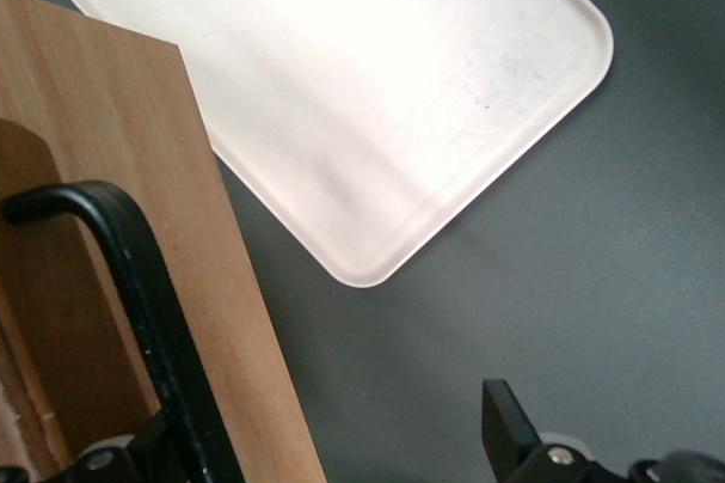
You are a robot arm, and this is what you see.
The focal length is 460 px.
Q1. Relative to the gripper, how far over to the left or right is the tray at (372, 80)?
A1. Right 9 millimetres.

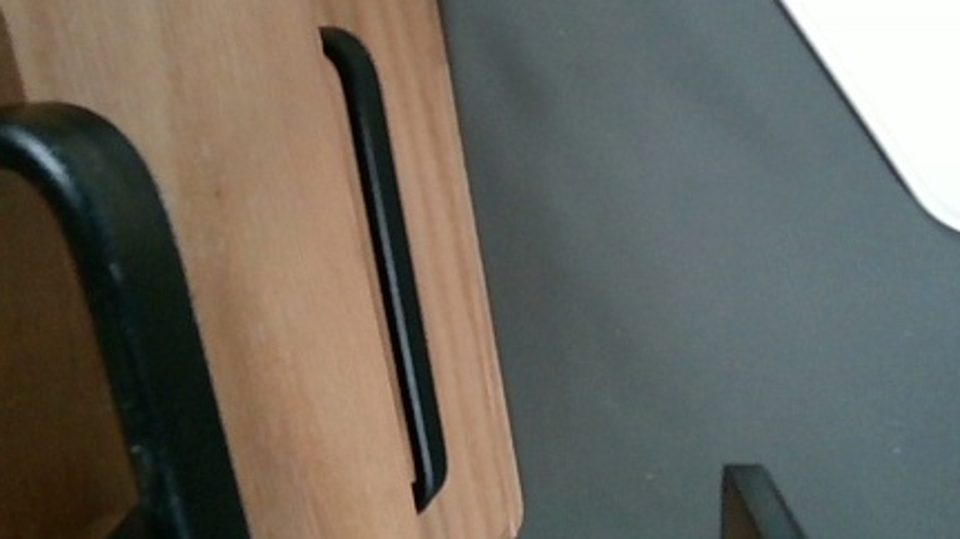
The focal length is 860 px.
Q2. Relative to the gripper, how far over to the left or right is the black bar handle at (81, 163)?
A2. Left 48 millimetres.

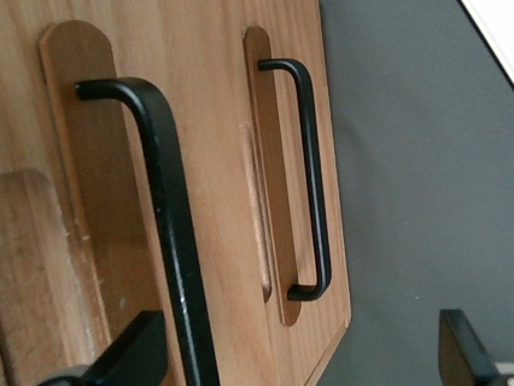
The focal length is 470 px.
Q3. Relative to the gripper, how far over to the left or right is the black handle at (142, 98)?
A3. Left 54 millimetres.

